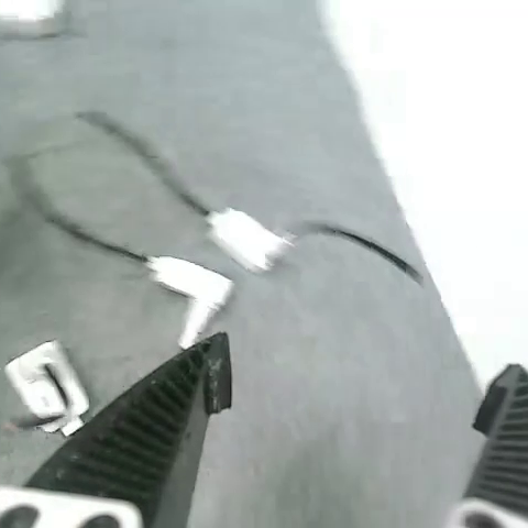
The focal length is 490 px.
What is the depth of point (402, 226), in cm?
49.3
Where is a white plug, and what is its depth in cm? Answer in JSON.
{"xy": [251, 244], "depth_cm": 40.7}
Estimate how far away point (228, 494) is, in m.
0.35
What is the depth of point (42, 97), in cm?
34.8
